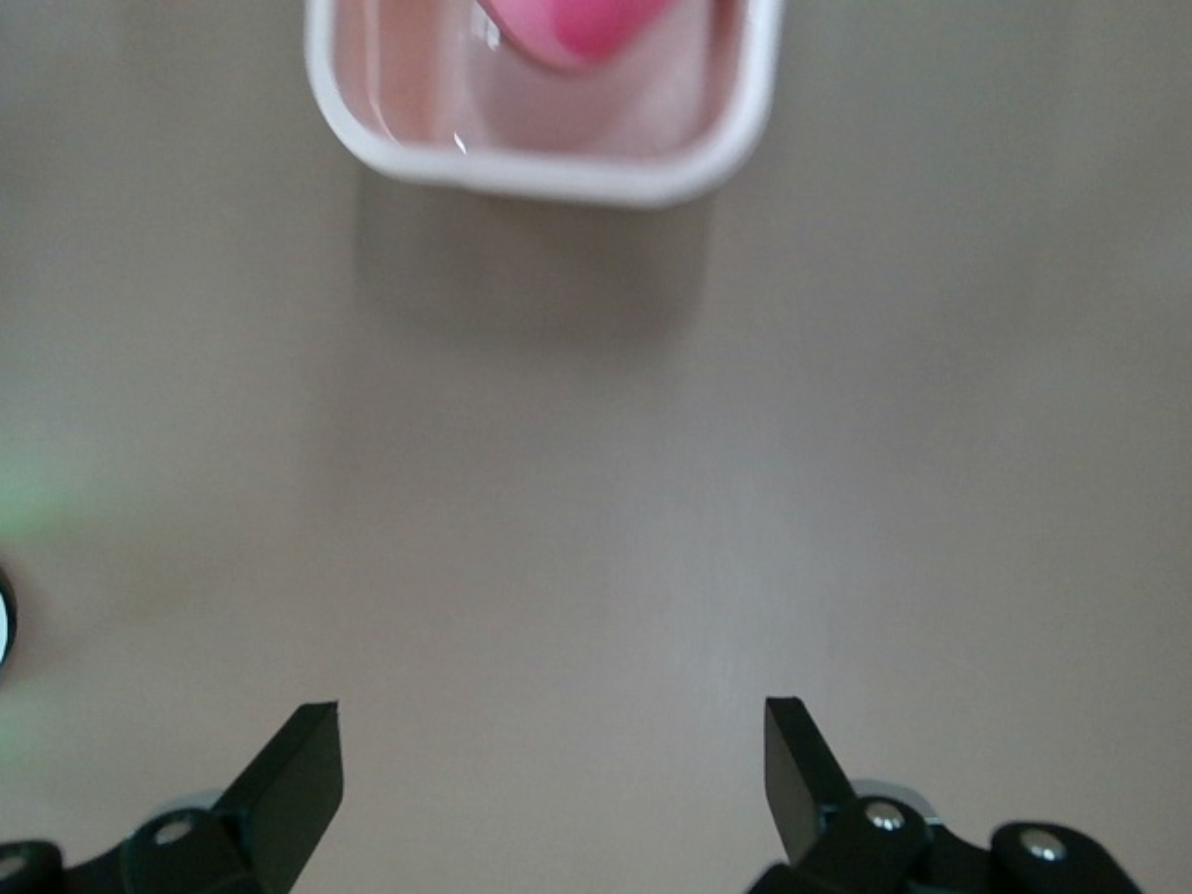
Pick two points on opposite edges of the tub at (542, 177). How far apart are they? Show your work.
Real size ≈ 23.1 cm
Edge pixels: (317, 104), (770, 104)
Apparent size = 770 - 317 = 453 px
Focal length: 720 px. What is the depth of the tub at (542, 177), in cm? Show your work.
Distance from the camera = focal length · real size / apparent size = 720 · 23.1 / 453 = 36.7 cm
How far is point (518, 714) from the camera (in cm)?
54.7
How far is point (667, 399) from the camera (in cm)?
51.3
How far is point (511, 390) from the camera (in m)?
0.52
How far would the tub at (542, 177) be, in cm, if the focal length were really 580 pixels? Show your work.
Distance from the camera = focal length · real size / apparent size = 580 · 23.1 / 453 = 29.6 cm
